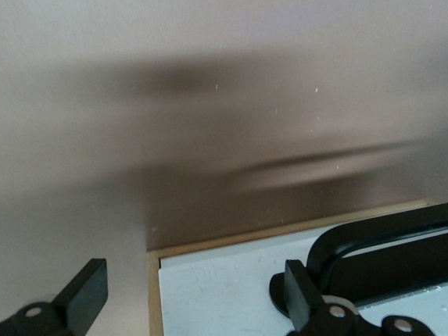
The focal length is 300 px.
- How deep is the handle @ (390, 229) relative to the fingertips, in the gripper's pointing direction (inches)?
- Roughly 1.1 inches.
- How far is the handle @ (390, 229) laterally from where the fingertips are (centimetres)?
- Should be 12.1 centimetres right.
